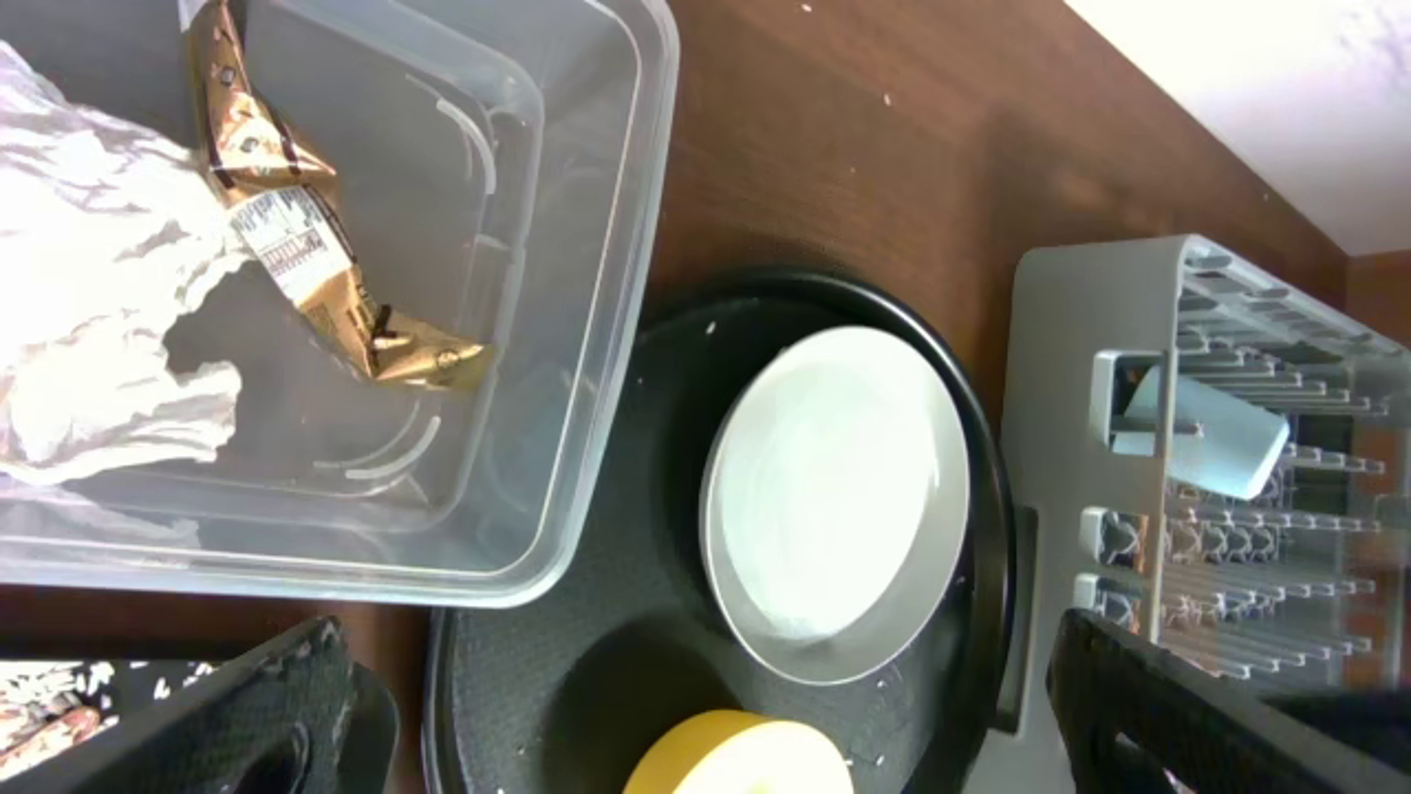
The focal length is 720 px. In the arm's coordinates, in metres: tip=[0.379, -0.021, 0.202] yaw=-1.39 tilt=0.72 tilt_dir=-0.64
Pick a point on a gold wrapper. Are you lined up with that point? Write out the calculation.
Gold wrapper: at (272, 177)
Where the gripper would land if it went straight down: (407, 487)
Offset right in the image ≈ -0.046 m
Offset up in the image ≈ 0.100 m
Image right, in the arm's axes = (cos(yaw), sin(yaw)) = (cos(-1.39), sin(-1.39)) = (0.180, -0.984)
Image up, in the arm's axes = (-sin(yaw), cos(yaw)) = (0.984, 0.180)
Move = offset right * image right + offset up * image up = -0.046 * (0.180, -0.984) + 0.100 * (0.984, 0.180) = (0.090, 0.063) m
Target = tip + move = (0.379, -0.021) + (0.090, 0.063) = (0.469, 0.042) m
Distance to move = sqrt(0.090^2 + 0.063^2) = 0.110 m
Lined up (within 0.02 m)? 0.110 >= 0.02, so no
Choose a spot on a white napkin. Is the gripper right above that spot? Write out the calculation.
White napkin: at (115, 250)
Where the gripper would land if it went straight down: (407, 487)
Offset right in the image ≈ -0.084 m
Offset up in the image ≈ 0.074 m
Image right, in the arm's axes = (cos(yaw), sin(yaw)) = (cos(-1.39), sin(-1.39)) = (0.180, -0.984)
Image up, in the arm's axes = (-sin(yaw), cos(yaw)) = (0.984, 0.180)
Move = offset right * image right + offset up * image up = -0.084 * (0.180, -0.984) + 0.074 * (0.984, 0.180) = (0.058, 0.096) m
Target = tip + move = (0.379, -0.021) + (0.058, 0.096) = (0.437, 0.075) m
Distance to move = sqrt(0.058^2 + 0.096^2) = 0.112 m
Lined up (within 0.02 m)? 0.112 >= 0.02, so no
